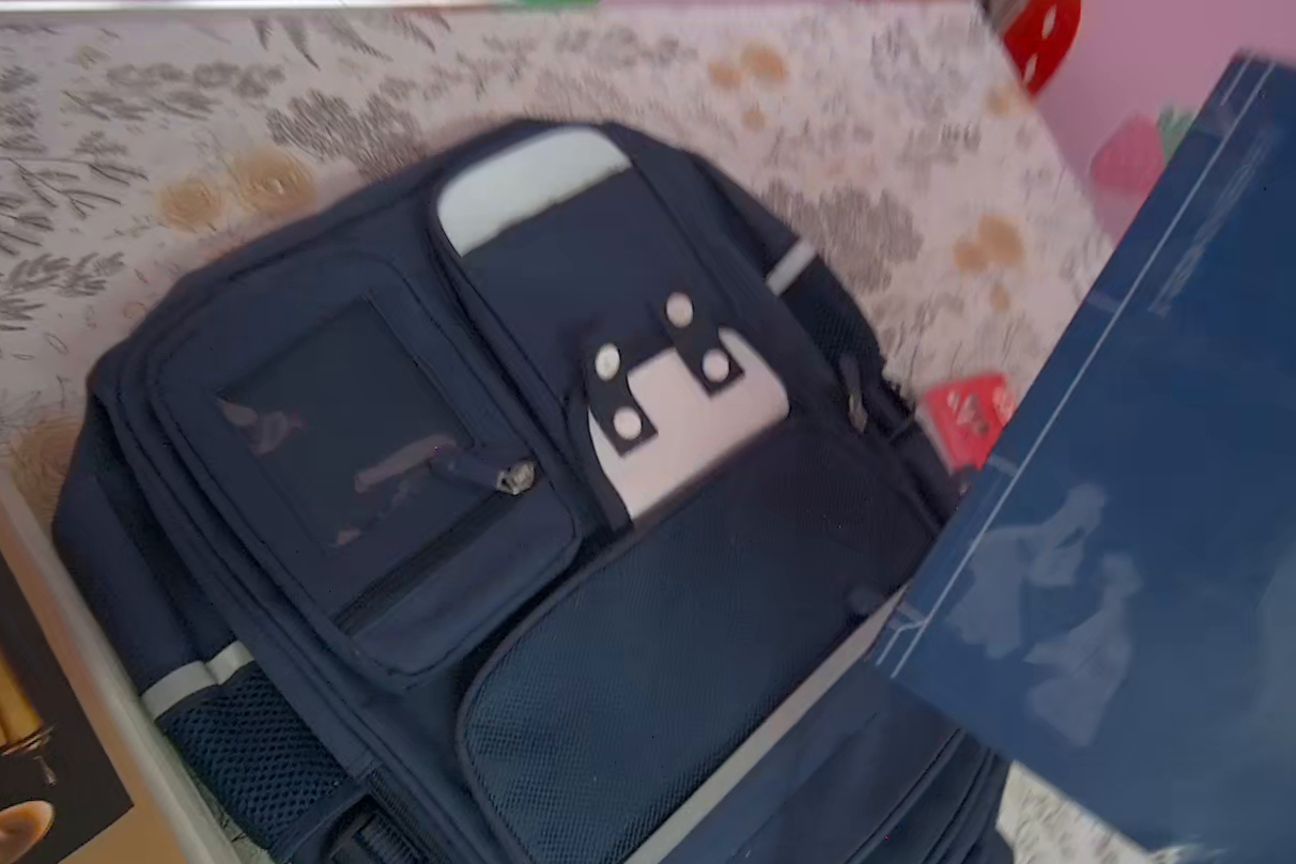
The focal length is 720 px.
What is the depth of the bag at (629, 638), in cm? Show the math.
Actual span ≈ 35.6 cm
Opposite edges: (259, 844), (941, 467)
Span in the image = sqrt((941 - 259)^2 + (844 - 467)^2) = 779 px
Distance from the camera = focal length * actual span / span in the image = 720 * 35.6 / 779 = 32.9 cm
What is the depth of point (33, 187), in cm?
35.3
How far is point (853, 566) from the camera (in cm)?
33.4
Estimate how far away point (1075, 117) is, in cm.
65.2
